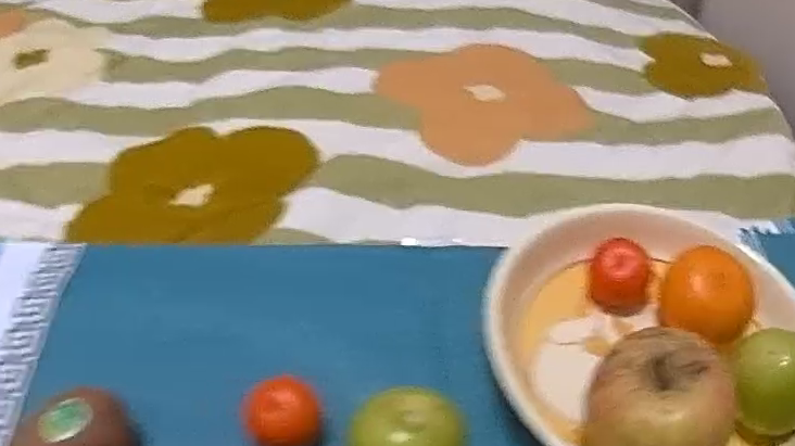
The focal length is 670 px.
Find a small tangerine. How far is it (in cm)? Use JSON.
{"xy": [284, 412], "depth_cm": 29.8}
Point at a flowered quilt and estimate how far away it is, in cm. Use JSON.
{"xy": [281, 109], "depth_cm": 84.0}
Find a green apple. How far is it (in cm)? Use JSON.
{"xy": [406, 445], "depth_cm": 26.7}
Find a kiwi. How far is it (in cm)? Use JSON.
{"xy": [72, 440], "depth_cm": 28.1}
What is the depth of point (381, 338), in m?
0.36
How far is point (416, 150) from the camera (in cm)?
78.3
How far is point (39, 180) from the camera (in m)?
0.79
